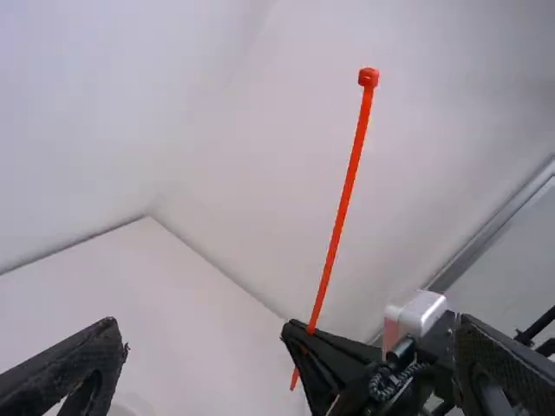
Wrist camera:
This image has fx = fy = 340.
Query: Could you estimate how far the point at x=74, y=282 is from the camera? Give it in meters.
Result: 0.673 m
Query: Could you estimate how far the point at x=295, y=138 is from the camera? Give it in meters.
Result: 0.929 m
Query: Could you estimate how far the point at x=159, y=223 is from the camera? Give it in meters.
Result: 1.053 m
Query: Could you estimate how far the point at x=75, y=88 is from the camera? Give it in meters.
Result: 0.494 m
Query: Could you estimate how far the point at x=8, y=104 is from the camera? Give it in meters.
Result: 0.415 m
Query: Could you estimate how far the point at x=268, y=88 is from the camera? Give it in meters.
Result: 0.916 m
